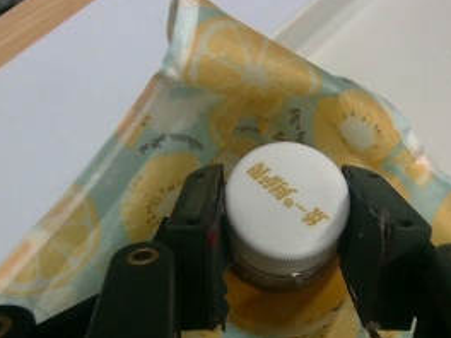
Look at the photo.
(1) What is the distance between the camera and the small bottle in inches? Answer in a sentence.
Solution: The image puts the small bottle at a depth of 4 inches.
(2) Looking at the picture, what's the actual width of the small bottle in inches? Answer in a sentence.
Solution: From the image, the width of the small bottle is estimated at 1 inch.
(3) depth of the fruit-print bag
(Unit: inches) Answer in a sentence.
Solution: The camera depth at the fruit-print bag is 6 inches.
